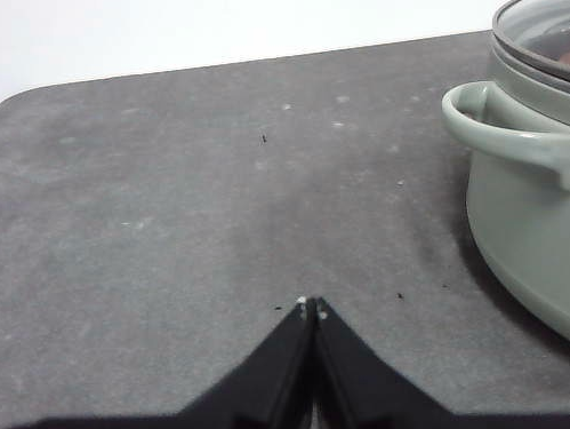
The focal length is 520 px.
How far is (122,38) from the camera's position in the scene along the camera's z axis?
732 mm

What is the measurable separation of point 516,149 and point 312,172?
26.2 centimetres

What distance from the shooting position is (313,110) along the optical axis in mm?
571

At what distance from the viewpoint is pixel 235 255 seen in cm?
35.9

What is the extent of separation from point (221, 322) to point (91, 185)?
23.1 centimetres

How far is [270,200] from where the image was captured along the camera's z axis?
416 mm

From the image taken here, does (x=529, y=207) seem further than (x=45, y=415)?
No

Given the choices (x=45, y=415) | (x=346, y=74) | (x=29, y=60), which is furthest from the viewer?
(x=29, y=60)

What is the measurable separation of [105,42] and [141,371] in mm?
579

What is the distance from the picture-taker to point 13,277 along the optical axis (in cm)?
36.8

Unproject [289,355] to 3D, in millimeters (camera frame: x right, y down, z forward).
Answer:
(1, 27, 98)

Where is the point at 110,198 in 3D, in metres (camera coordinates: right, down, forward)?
(-0.148, -0.014, 0.449)

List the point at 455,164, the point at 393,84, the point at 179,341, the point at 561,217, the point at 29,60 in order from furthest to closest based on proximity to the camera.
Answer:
1. the point at 29,60
2. the point at 393,84
3. the point at 455,164
4. the point at 179,341
5. the point at 561,217

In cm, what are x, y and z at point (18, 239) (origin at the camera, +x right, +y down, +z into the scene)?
(-20.2, 1.9, 40.9)

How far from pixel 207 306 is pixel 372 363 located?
23.4cm

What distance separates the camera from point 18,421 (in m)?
0.265

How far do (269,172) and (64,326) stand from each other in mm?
210

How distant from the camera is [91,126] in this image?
0.601 m

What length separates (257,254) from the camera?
357 mm

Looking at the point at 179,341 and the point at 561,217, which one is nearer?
the point at 561,217

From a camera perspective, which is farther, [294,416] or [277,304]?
[277,304]

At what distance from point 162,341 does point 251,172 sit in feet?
0.659

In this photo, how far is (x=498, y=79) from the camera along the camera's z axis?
24.1 cm
